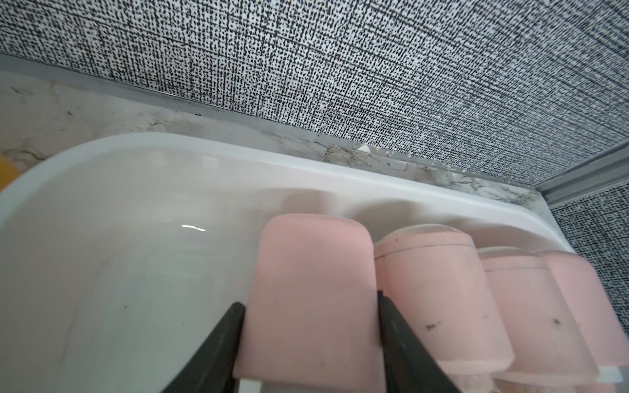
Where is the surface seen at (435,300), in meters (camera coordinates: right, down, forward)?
(0.059, 0.047, 0.100)

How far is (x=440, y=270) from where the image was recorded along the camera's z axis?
10.6 cm

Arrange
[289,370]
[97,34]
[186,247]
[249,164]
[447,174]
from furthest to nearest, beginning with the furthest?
[447,174]
[97,34]
[186,247]
[249,164]
[289,370]

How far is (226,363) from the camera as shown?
68 millimetres

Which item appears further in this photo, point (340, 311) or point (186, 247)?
point (186, 247)

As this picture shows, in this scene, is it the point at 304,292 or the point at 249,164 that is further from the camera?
the point at 249,164

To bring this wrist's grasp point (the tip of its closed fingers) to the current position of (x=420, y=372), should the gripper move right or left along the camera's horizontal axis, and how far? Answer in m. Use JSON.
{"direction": "right", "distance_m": 0.031}

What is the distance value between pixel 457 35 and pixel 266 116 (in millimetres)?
200

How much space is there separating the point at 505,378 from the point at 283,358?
0.126 metres

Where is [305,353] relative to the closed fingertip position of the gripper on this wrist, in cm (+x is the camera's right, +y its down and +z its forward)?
(-0.1, -0.1, -2.3)

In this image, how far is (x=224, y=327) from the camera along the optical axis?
0.243 ft

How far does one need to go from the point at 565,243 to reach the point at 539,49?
17.2 centimetres

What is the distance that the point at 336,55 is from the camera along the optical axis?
211 millimetres

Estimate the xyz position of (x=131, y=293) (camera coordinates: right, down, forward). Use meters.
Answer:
(-0.103, 0.057, 0.130)

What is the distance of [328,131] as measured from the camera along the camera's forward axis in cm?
27.6

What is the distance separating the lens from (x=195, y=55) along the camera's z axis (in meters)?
0.206

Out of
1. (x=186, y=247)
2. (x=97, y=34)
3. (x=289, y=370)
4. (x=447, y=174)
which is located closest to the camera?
(x=289, y=370)

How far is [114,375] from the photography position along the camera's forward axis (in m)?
0.112

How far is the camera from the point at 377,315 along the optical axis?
8.3cm

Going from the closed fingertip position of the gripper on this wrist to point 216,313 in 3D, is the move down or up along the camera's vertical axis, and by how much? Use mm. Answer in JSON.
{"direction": "down", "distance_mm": 22}

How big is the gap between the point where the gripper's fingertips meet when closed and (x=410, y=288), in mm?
51

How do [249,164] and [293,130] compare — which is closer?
[249,164]

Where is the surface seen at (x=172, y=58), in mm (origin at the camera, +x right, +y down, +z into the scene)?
(-126, -116, 207)

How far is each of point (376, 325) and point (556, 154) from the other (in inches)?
17.75

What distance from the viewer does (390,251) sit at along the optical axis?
0.118 meters

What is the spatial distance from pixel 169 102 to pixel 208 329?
0.188 meters

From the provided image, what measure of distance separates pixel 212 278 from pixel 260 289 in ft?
0.270
